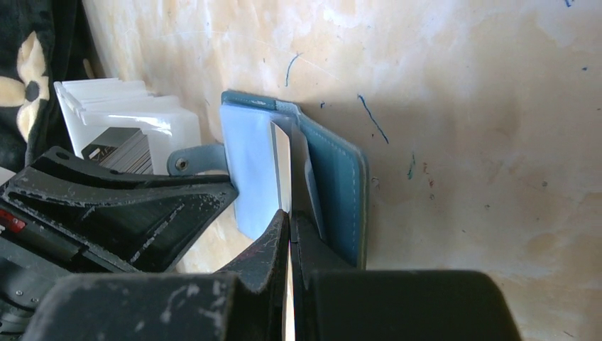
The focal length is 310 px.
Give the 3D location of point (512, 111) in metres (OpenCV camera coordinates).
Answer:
(0.063, -0.018, 0.091)

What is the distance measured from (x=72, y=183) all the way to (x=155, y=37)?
0.168 meters

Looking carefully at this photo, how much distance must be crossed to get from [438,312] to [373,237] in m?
0.118

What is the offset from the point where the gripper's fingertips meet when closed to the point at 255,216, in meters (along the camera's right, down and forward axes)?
(-0.028, 0.010, 0.066)

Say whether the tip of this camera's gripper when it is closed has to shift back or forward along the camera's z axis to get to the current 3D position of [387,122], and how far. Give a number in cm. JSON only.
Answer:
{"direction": "back", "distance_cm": 2.5}

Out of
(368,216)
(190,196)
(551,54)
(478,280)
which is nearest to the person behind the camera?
(478,280)

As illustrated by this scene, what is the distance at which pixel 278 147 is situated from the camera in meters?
0.171

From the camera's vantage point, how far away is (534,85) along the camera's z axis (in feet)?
0.280

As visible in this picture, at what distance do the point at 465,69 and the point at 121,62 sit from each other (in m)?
0.419

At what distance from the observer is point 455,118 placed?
0.104 m

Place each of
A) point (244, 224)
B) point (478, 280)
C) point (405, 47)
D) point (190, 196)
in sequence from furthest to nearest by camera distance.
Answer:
point (244, 224) > point (190, 196) > point (405, 47) > point (478, 280)

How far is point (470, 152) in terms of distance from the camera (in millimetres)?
103

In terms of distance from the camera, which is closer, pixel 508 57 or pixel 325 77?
pixel 508 57

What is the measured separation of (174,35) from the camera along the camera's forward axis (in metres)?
0.252

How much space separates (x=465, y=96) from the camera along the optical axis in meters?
0.100

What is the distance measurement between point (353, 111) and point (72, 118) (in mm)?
316

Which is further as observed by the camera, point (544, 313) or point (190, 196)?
point (190, 196)

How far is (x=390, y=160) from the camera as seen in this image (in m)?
0.127

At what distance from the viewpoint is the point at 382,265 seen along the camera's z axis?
0.480 ft

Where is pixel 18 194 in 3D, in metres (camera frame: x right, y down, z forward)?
(-0.146, 0.011, 0.157)

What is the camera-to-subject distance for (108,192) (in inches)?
7.23

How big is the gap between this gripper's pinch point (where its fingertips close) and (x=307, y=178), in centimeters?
1.9

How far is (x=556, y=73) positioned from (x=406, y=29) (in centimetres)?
4.8

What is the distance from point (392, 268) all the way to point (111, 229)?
164 millimetres

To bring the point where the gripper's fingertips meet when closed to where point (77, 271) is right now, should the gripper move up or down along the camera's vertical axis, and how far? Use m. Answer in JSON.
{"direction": "down", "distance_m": 0.037}

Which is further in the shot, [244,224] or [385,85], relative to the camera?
[244,224]

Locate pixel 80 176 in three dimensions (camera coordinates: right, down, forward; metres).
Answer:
(-0.138, 0.002, 0.190)
